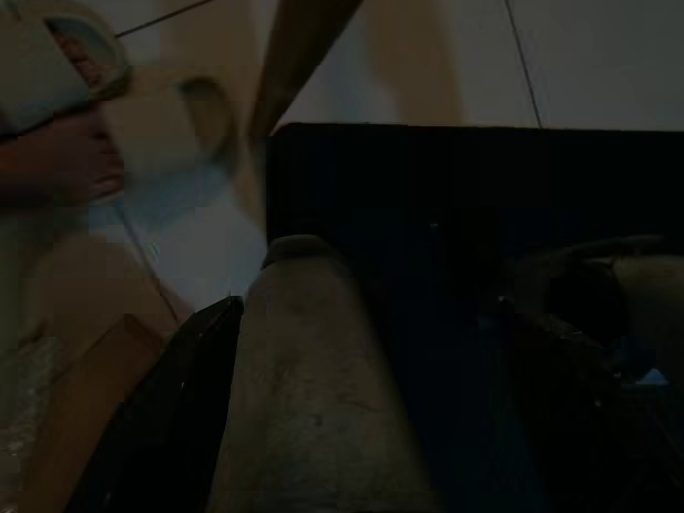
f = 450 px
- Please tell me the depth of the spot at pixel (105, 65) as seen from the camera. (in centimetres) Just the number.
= 45.4
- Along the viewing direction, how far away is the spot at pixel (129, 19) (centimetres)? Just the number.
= 47.8
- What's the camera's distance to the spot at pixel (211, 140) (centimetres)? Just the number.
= 50.1
